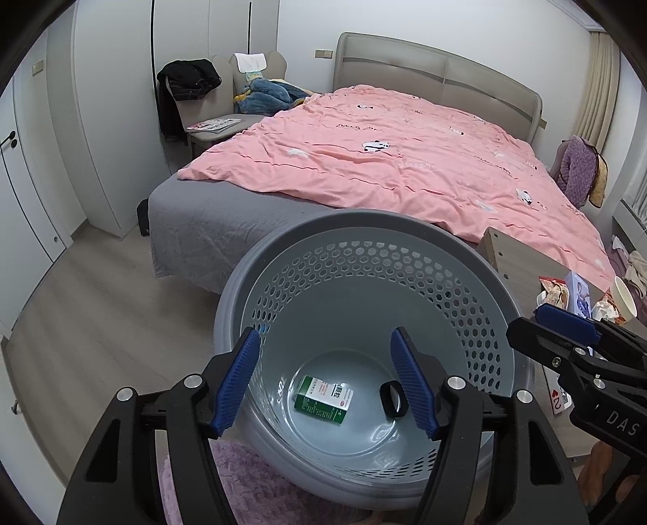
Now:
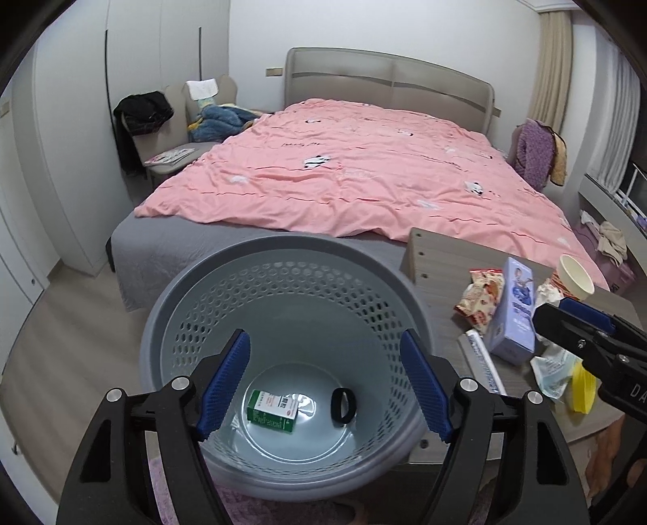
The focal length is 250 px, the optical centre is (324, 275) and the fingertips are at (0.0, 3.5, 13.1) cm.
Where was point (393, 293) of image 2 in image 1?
[479, 283]
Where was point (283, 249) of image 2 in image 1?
[362, 228]
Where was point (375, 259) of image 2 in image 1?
[465, 246]
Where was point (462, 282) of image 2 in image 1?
[534, 289]
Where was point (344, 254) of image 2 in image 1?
[429, 237]
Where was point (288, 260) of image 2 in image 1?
[367, 239]
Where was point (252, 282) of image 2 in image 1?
[324, 262]
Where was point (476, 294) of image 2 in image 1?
[553, 301]
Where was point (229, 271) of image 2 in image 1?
[305, 248]
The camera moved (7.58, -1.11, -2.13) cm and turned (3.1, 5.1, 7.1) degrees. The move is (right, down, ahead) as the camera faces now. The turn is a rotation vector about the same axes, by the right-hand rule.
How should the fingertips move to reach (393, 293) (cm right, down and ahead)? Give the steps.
Match in image 1: (479, 283)
Lens distortion: too large to triangulate
Estimated depth ≈ 25.4 cm
Right of the camera ≈ 7.2 cm
Down from the camera ≈ 1.9 cm
From the fingertips = (right, down, depth) - fingertips = (7.2, 1.9, 25.4) - (0.0, 3.5, 13.1) = (7.2, -1.6, 12.3) cm
Between the fingers? no
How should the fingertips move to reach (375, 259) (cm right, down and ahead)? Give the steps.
Match in image 1: (465, 246)
Lens distortion: too large to triangulate
Estimated depth ≈ 26.3 cm
Right of the camera ≈ 5.5 cm
Down from the camera ≈ -1.8 cm
From the fingertips = (right, down, depth) - fingertips = (5.5, -1.8, 26.3) - (0.0, 3.5, 13.1) = (5.5, -5.3, 13.2) cm
Between the fingers? no
